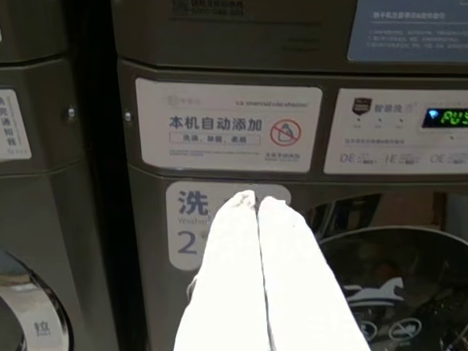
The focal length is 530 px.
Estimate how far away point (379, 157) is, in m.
0.600
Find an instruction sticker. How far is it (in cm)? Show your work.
Pixel: (220, 128)
Edges: (138, 122), (315, 131)
Size in pixels = sqrt((315 - 138)^2 + (131 - 122)^2) = 177 px
Real size ≈ 19.5 cm
Depth = focal length * real size / size in pixels = 530 * 19.5 / 177 = 58.4 cm
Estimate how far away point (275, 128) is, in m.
0.575
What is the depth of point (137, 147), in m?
0.614
